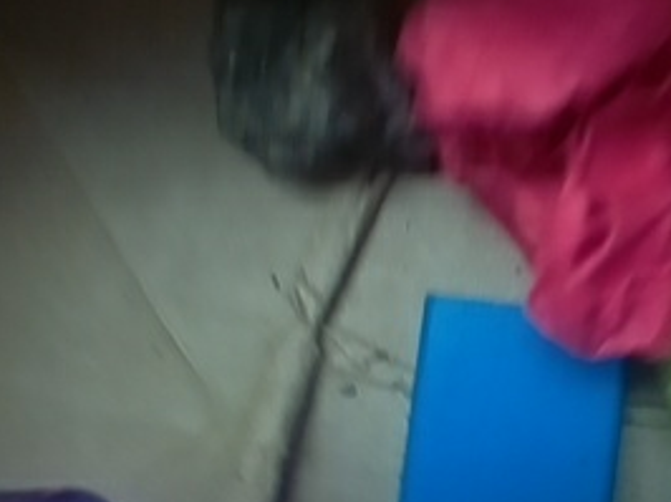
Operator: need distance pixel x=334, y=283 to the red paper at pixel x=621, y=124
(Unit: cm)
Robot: Approximately 5.9 centimetres.
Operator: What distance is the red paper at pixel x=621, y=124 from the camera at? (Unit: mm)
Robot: Maybe 89 millimetres.
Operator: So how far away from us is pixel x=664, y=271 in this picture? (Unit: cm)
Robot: Somewhere near 8.9 centimetres.
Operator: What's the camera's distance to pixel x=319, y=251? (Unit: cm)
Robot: Around 13.6 centimetres.
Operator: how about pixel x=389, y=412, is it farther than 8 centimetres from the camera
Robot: yes
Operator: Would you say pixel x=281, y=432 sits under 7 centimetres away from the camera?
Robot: no
